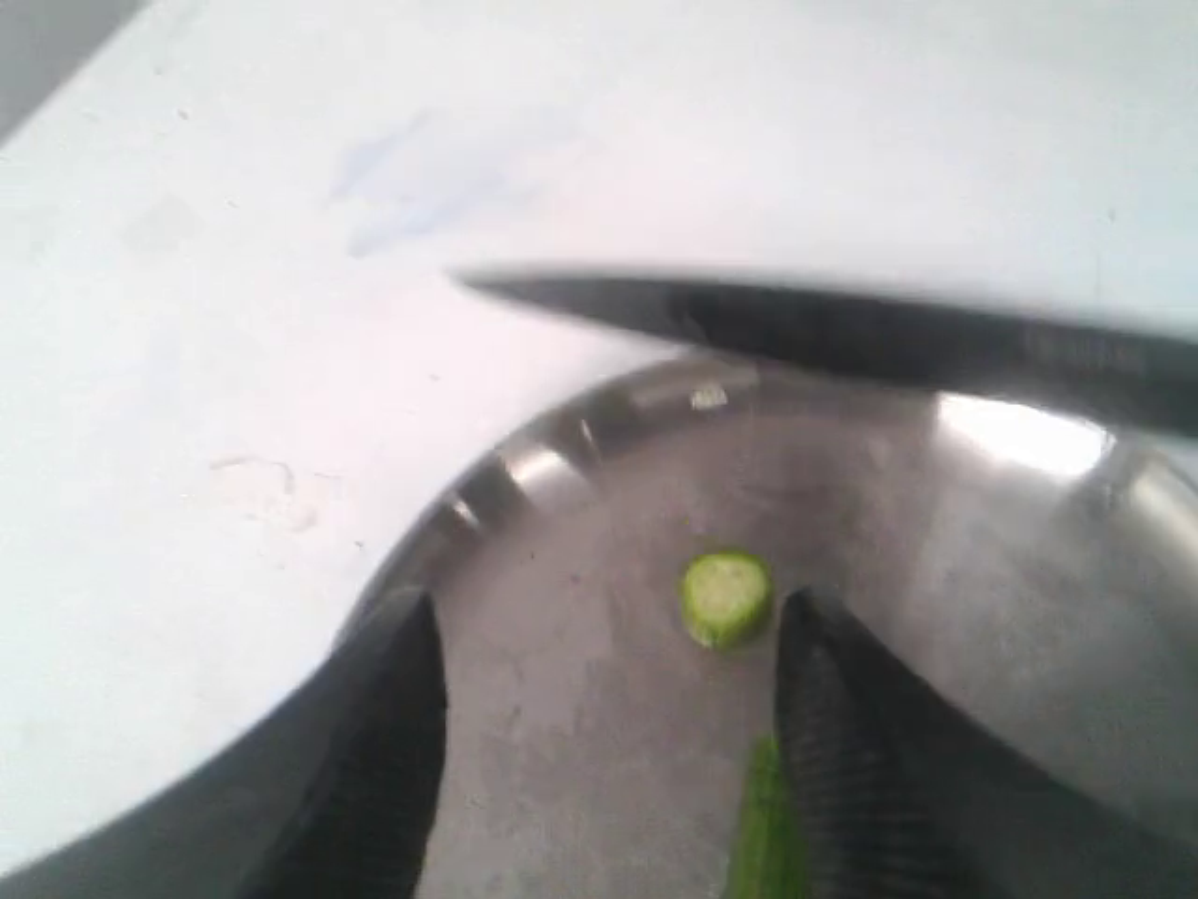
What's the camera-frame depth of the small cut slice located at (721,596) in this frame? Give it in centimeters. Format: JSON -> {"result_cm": 24.3}
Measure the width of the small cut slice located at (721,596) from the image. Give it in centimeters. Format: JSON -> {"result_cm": 2.4}
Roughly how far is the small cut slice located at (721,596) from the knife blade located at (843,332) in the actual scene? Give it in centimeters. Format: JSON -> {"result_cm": 9.3}
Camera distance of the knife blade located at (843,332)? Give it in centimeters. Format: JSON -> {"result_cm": 28.2}
